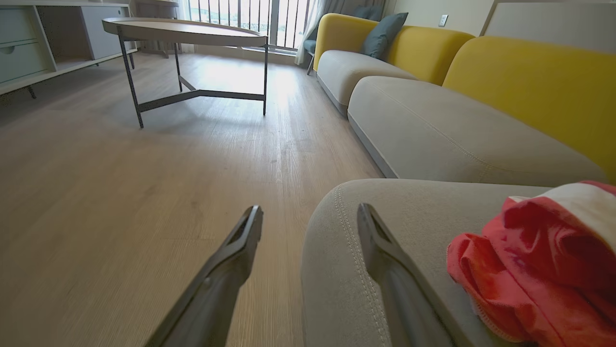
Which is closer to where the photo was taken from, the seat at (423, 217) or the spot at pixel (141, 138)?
seat at (423, 217)

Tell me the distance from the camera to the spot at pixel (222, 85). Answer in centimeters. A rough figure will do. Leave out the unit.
199

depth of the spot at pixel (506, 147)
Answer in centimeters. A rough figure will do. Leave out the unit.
60

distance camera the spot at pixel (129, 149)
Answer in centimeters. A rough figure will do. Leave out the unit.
103

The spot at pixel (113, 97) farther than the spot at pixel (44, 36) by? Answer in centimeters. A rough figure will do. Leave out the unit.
32

